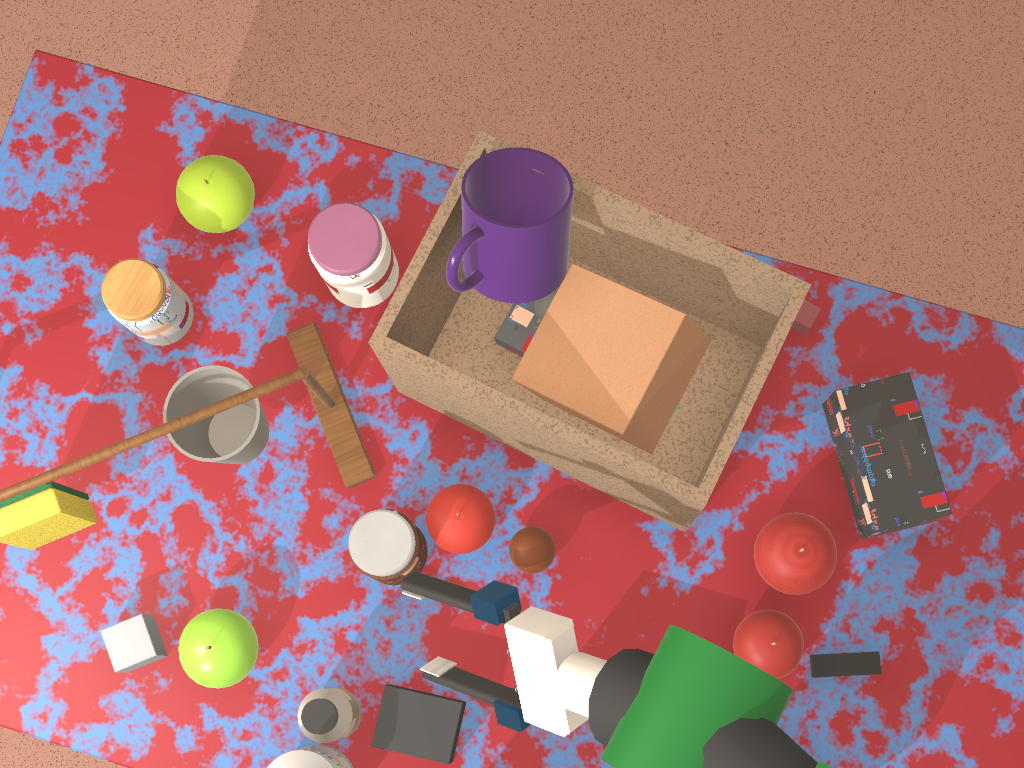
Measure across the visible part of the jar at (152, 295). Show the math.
True size: about 5.8 cm
Endpoints: (124, 324), (170, 278)
Size in pixels = sqrt((170 - 124)^2 + (324 - 278)^2) = 65 px
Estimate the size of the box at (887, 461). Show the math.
True size: about 13.3 cm
Endpoints: (865, 383), (907, 528)
Size in pixels = sqrt((907 - 865)^2 + (528 - 383)^2) = 151 px
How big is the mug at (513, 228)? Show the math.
True size: about 12.7 cm
Endpoints: (500, 301), (528, 148)
Size in pixels = sqrt((528 - 500)^2 + (301 - 148)^2) = 156 px
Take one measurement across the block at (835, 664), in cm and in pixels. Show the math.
True size: about 6.2 cm
Endpoints: (810, 666), (879, 662)
Size in pixels = sqrt((879 - 810)^2 + (666 - 662)^2) = 69 px
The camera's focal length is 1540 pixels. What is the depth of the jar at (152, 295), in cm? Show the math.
Depth = focal length * true size / size in pixels = 1540 * 5.8 / 65 = 137.4 cm
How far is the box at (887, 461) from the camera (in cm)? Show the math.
Depth = focal length * true size / size in pixels = 1540 * 13.3 / 151 = 135.6 cm
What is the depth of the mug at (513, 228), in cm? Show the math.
Depth = focal length * true size / size in pixels = 1540 * 12.7 / 156 = 125.4 cm
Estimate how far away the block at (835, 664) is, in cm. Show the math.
Depth = focal length * true size / size in pixels = 1540 * 6.2 / 69 = 138.4 cm
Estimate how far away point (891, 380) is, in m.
1.38
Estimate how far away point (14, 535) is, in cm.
132.5
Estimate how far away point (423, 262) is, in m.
1.26
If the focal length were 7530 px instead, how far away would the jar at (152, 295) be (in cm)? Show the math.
Depth = focal length * true size / size in pixels = 7530 * 5.8 / 65 = 671.9 cm
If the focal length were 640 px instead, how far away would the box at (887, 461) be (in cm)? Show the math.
Depth = focal length * true size / size in pixels = 640 * 13.3 / 151 = 56.4 cm
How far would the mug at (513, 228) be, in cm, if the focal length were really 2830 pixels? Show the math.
Depth = focal length * true size / size in pixels = 2830 * 12.7 / 156 = 230.4 cm
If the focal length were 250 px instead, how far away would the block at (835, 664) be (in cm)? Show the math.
Depth = focal length * true size / size in pixels = 250 * 6.2 / 69 = 22.5 cm
